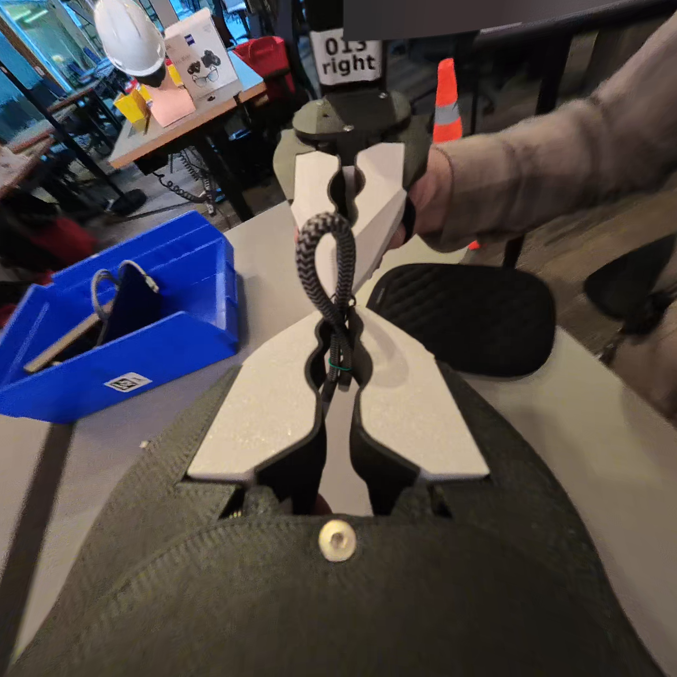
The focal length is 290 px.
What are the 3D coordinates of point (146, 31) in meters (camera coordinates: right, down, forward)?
(-0.697, -1.112, 1.071)

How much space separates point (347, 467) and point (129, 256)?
44.3 cm

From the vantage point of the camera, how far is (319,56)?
0.572ft

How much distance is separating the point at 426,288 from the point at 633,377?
0.20 m

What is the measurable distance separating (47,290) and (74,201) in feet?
12.82

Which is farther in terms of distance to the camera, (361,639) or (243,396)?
(243,396)

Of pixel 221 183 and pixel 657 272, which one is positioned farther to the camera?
pixel 221 183

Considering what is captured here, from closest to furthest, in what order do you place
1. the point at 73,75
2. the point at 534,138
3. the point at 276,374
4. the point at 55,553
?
the point at 276,374 → the point at 534,138 → the point at 55,553 → the point at 73,75

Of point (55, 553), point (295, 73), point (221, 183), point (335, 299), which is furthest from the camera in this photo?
point (295, 73)

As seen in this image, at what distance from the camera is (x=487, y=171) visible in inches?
10.50

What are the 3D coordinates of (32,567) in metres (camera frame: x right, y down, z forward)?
(-0.312, 0.234, 0.304)

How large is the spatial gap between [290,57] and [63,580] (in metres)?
2.51

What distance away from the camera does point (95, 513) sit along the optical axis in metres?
0.32

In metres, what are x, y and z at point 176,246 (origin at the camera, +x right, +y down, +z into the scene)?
(-0.246, -0.140, 0.451)

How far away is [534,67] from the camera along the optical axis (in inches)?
80.96

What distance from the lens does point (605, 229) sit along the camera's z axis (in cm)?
127.2

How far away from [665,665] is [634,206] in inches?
70.05

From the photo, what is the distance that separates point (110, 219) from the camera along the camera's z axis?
3121 millimetres

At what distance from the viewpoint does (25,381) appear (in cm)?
31.2

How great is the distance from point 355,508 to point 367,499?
0.01m

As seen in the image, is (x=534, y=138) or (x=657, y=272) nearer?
(x=534, y=138)

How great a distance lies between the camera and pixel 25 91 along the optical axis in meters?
2.30

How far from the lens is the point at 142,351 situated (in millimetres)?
327
